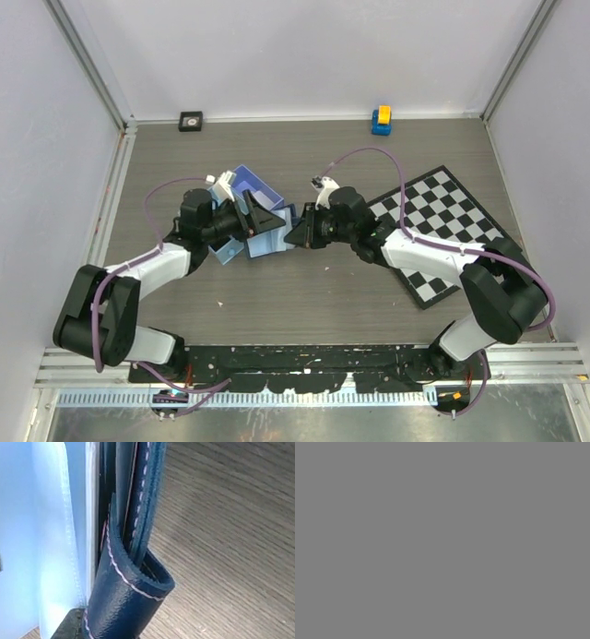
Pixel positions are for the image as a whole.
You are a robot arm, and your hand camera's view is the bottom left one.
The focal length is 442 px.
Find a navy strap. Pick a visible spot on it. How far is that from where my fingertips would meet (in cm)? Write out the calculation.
Where the fingertips would meet: at (98, 622), depth ≈ 14.9 cm
Navy strap: at (127, 594), depth ≈ 8.9 cm
Ahead = object depth - fingertip depth = 8.9 - 14.9 = -6.0 cm
Right of the fingertips ≈ 0.7 cm
Down from the fingertips ≈ -1.2 cm
Straight-line distance = sqrt(ahead^2 + right^2 + down^2) = sqrt((-6.0)^2 + 0.7^2 + (-1.2)^2) = 6.2 cm
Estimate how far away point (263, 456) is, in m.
0.226
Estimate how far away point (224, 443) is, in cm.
23.9
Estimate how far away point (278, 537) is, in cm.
22.1
